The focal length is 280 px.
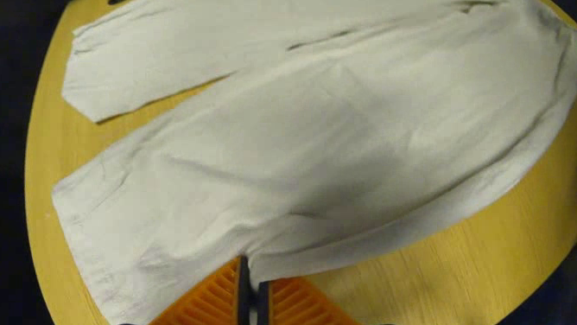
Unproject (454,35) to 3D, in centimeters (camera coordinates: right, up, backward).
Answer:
(17.0, 13.7, -21.0)

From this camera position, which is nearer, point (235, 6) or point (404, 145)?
point (404, 145)

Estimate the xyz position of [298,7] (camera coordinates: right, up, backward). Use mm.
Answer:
(14, 172, -233)

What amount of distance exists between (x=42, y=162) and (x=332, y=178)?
24.6cm

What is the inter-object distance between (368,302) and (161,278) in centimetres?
12.1

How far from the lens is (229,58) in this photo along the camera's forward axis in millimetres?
205

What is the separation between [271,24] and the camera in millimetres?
221

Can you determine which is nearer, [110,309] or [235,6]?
[110,309]

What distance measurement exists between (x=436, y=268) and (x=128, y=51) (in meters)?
0.327

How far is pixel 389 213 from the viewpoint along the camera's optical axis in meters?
0.152

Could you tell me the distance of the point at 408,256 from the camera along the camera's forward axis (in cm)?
14.3

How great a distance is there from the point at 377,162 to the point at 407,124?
0.039 meters

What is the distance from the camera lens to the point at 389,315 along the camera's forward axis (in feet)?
0.428

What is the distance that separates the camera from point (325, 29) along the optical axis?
213mm

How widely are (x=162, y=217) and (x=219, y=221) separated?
3.8 centimetres

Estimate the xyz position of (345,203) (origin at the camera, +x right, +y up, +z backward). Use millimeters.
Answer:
(33, -27, -156)

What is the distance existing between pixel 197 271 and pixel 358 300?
0.306ft

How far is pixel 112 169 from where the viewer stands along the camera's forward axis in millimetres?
166

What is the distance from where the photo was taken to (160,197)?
160 mm

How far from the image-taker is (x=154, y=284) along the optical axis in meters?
0.136

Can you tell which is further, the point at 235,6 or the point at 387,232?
the point at 235,6
